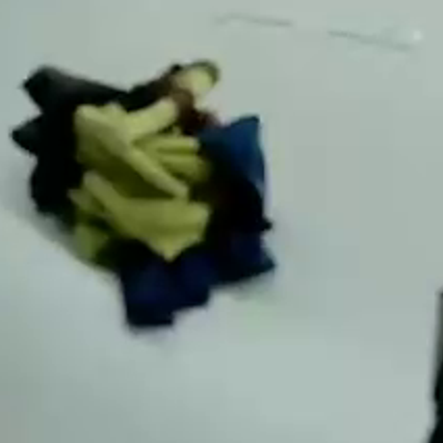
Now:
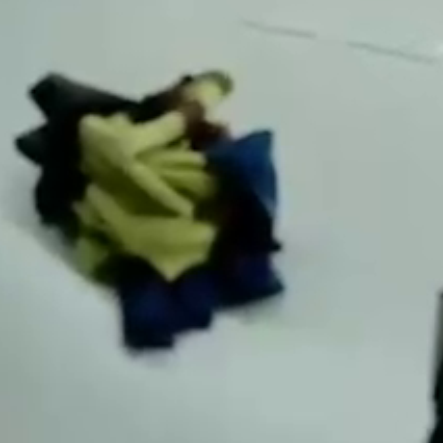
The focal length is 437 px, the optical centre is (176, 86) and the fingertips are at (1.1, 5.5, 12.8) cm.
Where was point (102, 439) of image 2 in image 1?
[109, 418]
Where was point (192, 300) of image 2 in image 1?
[190, 278]
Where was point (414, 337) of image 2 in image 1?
[412, 328]
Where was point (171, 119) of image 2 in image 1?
[164, 106]
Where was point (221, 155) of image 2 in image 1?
[212, 140]
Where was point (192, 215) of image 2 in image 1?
[187, 197]
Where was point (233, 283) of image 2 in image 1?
[228, 261]
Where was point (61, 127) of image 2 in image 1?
[55, 118]
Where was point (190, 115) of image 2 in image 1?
[181, 102]
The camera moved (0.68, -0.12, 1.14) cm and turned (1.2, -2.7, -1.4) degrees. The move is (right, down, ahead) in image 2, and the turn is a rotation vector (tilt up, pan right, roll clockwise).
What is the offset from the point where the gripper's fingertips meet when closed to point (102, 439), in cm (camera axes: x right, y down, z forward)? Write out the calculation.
Same point in image 1: (109, 418)
Lens distortion: too large to triangulate
Depth: about 15.7 cm
Right of the camera: about -3.5 cm
Down from the camera: about 16.9 cm
From the fingertips = (right, down, depth) - fingertips = (-3.5, 16.9, 15.7) - (1.1, 5.5, 12.8) = (-4.6, 11.4, 2.9) cm
Would closing now pinch that exact spot? no
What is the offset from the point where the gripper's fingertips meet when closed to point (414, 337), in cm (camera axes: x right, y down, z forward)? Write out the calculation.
Same point in image 1: (412, 328)
Lens distortion: too large to triangulate
Depth: about 18.4 cm
Right of the camera: about 13.0 cm
Down from the camera: about 13.7 cm
From the fingertips = (right, down, depth) - fingertips = (13.0, 13.7, 18.4) - (1.1, 5.5, 12.8) = (11.9, 8.2, 5.6) cm
Would closing now pinch that exact spot? no
